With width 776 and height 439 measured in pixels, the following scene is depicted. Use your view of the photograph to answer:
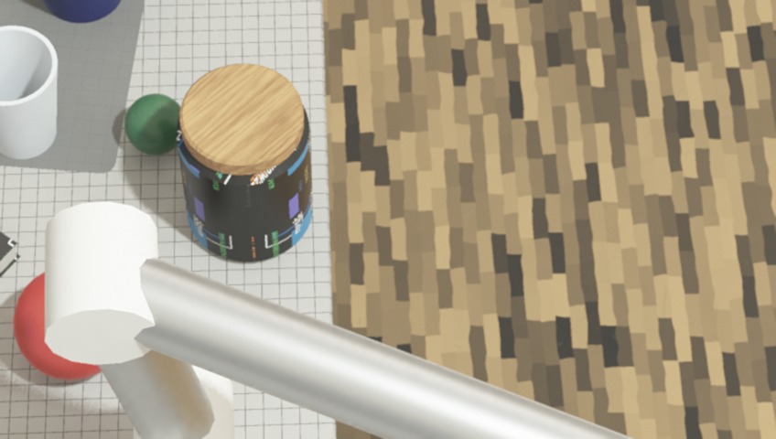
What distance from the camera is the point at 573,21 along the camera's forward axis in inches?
107.99

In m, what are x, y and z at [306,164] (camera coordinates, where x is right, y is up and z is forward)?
(-0.053, 0.036, 1.556)

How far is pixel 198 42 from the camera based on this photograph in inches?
67.29

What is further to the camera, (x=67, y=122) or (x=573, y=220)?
(x=573, y=220)

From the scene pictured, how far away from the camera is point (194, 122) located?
152.6 centimetres

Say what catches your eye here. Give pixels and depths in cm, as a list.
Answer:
- jar (245,162): 151.1 cm

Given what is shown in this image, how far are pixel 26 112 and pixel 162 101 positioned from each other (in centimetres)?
9.4

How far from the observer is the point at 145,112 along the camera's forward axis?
1.63 m

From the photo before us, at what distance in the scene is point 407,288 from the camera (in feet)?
8.39

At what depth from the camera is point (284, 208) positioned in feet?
5.13

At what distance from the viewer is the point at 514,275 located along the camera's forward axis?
8.415 feet

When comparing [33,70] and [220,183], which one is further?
[33,70]

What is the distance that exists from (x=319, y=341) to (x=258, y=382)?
40 mm

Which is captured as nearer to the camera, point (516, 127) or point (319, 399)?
point (319, 399)

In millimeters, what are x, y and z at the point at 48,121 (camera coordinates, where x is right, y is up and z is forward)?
(-231, 67, 1631)

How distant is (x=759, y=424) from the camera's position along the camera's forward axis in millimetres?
2472

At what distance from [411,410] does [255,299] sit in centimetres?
10.2

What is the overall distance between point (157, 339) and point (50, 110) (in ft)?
1.31
